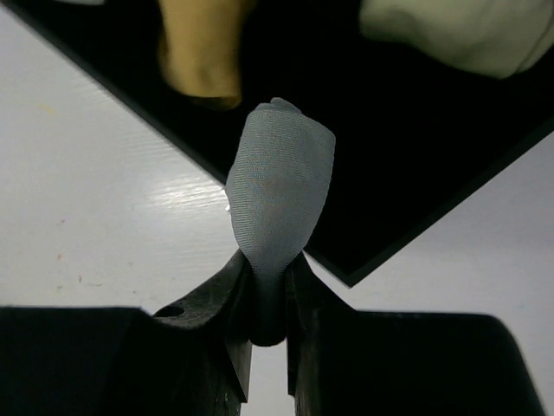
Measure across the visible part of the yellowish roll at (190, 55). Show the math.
Real size ≈ 3.8 cm
Endpoints: (159, 55), (237, 55)
Size in the image = 237 - 159 = 78 px
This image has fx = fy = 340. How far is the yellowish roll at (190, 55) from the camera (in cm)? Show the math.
Distance = focal length * real size / size in the image = 340 * 3.8 / 78 = 16.6 cm
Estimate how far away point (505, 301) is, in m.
0.24
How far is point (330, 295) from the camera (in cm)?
8.9
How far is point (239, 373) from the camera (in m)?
0.09
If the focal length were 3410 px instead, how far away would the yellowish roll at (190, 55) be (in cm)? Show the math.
Distance = focal length * real size / size in the image = 3410 * 3.8 / 78 = 166.1 cm
